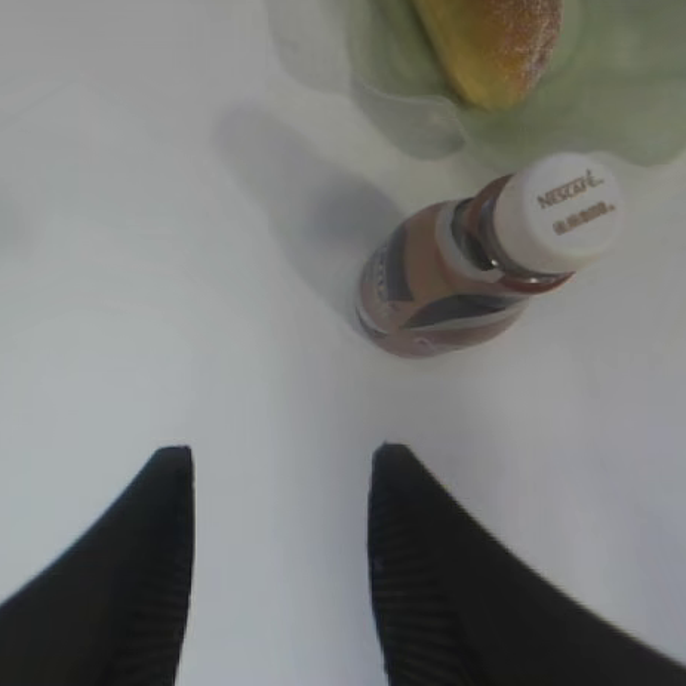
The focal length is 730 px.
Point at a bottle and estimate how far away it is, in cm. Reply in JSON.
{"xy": [454, 277], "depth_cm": 24.9}
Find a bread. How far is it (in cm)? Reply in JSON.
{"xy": [494, 25], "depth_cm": 32.5}
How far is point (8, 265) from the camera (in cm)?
34.8
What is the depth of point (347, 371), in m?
0.357
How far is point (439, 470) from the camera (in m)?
0.353
